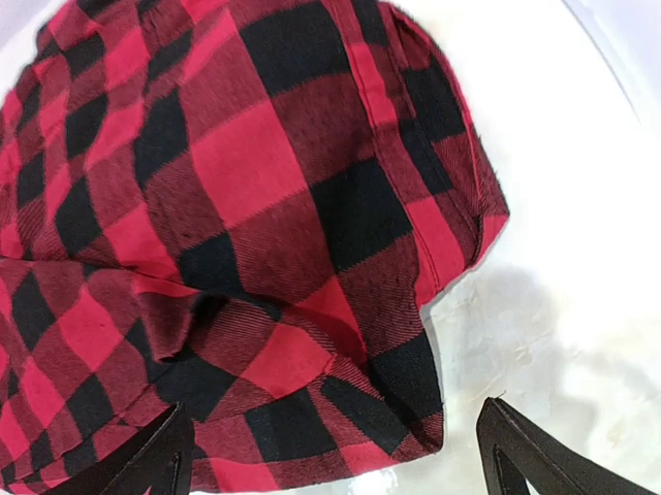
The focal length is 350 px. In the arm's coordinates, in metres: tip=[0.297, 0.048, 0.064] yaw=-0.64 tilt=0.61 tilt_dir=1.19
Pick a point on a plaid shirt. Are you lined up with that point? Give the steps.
Plaid shirt: pixel (246, 183)
Where the gripper would land if lowered straight down: (350, 399)
Offset right in the picture ~ -0.038 m
Offset up in the picture ~ 0.084 m
Picture right, in the arm's axes = (cos(yaw), sin(yaw)) = (cos(-0.64), sin(-0.64)) = (0.802, -0.597)
Picture up, in the arm's axes = (-sin(yaw), cos(yaw)) = (0.597, 0.802)
Move = offset right * picture right + offset up * picture up = -0.038 * (0.802, -0.597) + 0.084 * (0.597, 0.802) = (0.020, 0.090) m
New position = tip + move = (0.297, 0.048) + (0.020, 0.090) = (0.317, 0.138) m
Length of the move = sqrt(0.020**2 + 0.090**2) = 0.092 m
Lined up (within 0.02 m)? 0.092 >= 0.02, so no
